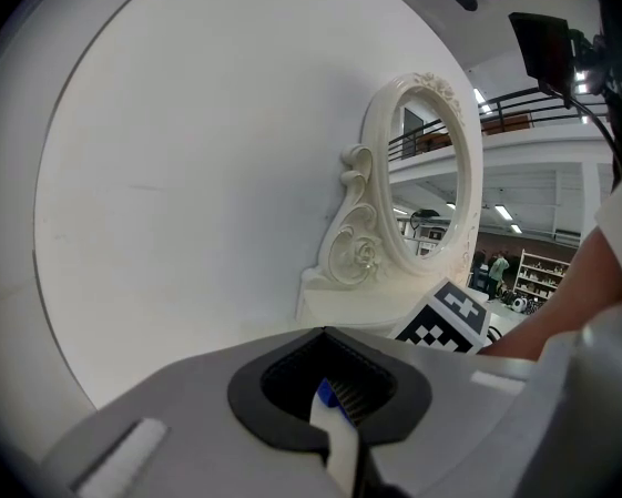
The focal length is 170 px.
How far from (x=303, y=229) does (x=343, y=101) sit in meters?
0.32

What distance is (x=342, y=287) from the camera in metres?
0.36

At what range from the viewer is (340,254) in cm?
34.7

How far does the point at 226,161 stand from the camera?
28.1 cm

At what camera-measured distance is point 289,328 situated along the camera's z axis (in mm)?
378

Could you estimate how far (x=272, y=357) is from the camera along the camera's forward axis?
0.07 metres

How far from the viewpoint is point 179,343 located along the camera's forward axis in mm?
305

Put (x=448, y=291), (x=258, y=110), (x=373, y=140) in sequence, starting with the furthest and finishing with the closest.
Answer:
1. (x=373, y=140)
2. (x=258, y=110)
3. (x=448, y=291)

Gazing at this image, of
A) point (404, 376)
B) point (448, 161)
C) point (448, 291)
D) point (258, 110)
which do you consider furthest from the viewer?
point (448, 161)

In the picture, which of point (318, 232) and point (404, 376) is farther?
point (318, 232)

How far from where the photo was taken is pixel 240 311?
0.34m

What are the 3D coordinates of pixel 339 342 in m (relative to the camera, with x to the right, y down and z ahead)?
(0.015, 0.052, 0.086)

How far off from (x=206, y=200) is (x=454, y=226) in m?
0.77

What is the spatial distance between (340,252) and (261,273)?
17.1 centimetres

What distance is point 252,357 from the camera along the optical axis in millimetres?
70

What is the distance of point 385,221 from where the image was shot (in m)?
0.36

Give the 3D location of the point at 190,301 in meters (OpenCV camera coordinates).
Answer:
(-0.251, 0.108, 0.303)

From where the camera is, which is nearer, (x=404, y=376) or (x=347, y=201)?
(x=404, y=376)

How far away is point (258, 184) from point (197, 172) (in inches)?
4.72

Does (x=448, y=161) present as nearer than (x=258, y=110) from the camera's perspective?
No

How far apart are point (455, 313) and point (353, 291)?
0.922ft

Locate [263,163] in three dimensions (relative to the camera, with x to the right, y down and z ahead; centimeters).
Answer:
(-9.4, -16.5, 30.1)

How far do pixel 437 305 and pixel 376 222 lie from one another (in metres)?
0.28
